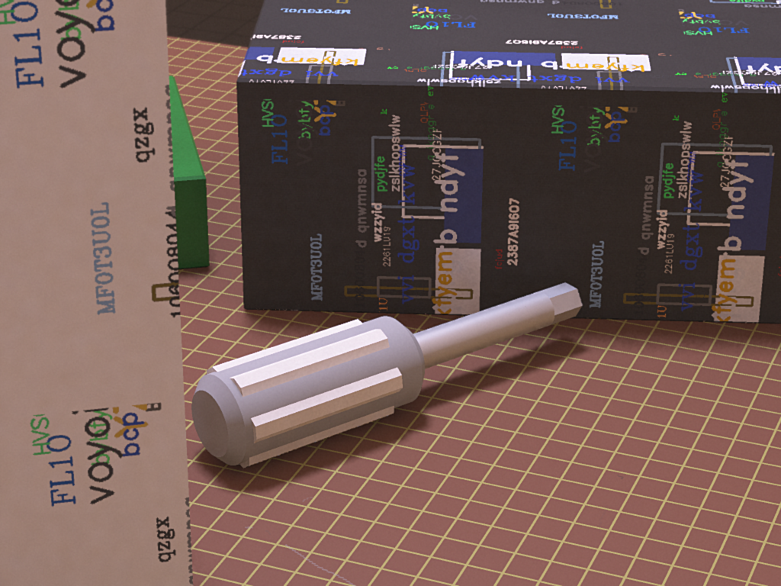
Given point (69,236) and point (483,561), return the one closer to the camera.
Point (69,236).

the camera and point (8,538) more than 180mm apart? (Y/N)
Y.

Which is closer to where the photo was taken from, the screwdriver located at (346,376) or point (605,8)?
The screwdriver located at (346,376).

Please report the distance between the lens and point (412,173). I need it in mm.
533mm.

Quick one: depth of point (332,4) (mm)?
579mm.

Please verify whether the lens is less than 400mm from point (744,277). (Y/N)
N.

